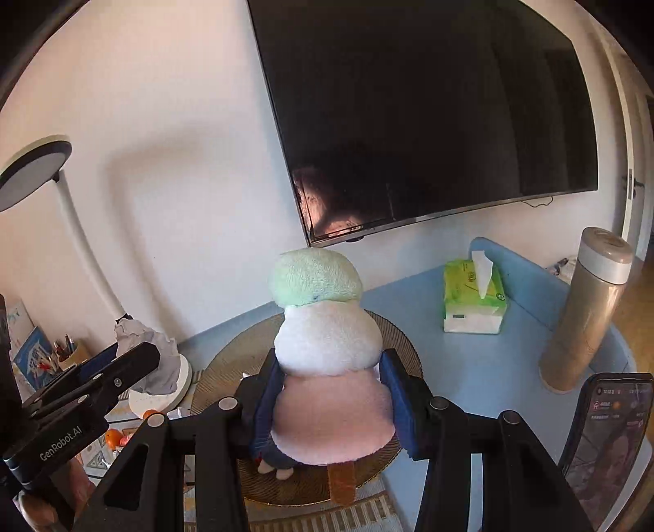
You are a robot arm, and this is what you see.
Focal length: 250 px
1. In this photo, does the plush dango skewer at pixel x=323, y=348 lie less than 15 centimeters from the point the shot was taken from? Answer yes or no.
Yes
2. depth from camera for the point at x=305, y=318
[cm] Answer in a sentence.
From where the picture was taken, the point at x=305, y=318 is about 11.4 centimeters away.
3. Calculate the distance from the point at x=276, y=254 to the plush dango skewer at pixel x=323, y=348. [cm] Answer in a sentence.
The distance of the point at x=276, y=254 from the plush dango skewer at pixel x=323, y=348 is about 34.4 centimeters.
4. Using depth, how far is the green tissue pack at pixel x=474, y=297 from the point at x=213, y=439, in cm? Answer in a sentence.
The 3D distance between the green tissue pack at pixel x=474, y=297 and the point at x=213, y=439 comes to 36.1 centimeters.
